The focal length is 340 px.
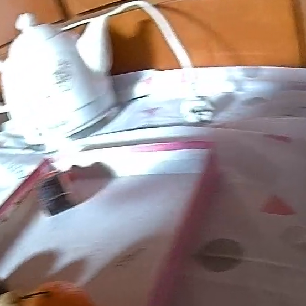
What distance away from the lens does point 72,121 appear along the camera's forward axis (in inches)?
17.79

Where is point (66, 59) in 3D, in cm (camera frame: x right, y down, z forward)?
(-10.9, -12.7, 42.7)

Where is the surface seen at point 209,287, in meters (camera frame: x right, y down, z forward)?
(0.034, 0.079, 0.189)

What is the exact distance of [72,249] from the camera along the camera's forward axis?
25.2 centimetres

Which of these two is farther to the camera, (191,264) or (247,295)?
(191,264)

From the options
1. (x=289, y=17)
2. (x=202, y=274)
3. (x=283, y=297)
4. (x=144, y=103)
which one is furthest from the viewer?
(x=144, y=103)

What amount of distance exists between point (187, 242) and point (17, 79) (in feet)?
1.115

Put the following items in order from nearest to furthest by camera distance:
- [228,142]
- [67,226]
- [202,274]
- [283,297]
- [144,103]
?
[283,297], [202,274], [67,226], [228,142], [144,103]

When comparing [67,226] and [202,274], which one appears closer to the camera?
[202,274]

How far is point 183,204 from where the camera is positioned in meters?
0.265

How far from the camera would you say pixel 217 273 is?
0.649ft

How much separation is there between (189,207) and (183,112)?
233 millimetres

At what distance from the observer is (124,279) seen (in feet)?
0.690

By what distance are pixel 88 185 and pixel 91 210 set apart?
4.6 cm

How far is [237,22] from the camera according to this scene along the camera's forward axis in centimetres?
44.7

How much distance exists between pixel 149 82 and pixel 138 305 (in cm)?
37.7

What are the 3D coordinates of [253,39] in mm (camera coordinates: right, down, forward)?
(138, -167, 451)

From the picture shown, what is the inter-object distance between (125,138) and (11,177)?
15.7 centimetres

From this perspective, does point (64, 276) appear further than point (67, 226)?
No

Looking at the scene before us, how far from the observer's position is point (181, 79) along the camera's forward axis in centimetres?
48.5

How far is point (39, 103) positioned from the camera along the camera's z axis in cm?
43.5

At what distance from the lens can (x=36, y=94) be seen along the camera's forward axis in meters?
0.430

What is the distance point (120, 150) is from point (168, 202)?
79mm
